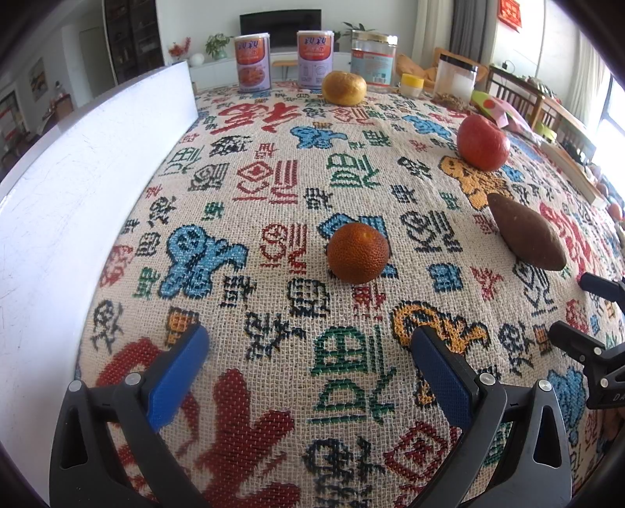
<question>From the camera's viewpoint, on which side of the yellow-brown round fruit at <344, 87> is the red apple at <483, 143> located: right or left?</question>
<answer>right</answer>
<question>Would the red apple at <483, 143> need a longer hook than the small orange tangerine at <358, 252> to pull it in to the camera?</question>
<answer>yes</answer>
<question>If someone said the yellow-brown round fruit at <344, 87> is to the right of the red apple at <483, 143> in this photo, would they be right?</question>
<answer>no</answer>
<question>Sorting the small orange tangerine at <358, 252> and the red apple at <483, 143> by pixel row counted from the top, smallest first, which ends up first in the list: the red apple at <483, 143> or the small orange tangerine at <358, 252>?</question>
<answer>the red apple</answer>
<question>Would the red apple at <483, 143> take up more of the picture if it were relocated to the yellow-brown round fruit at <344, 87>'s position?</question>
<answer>no</answer>
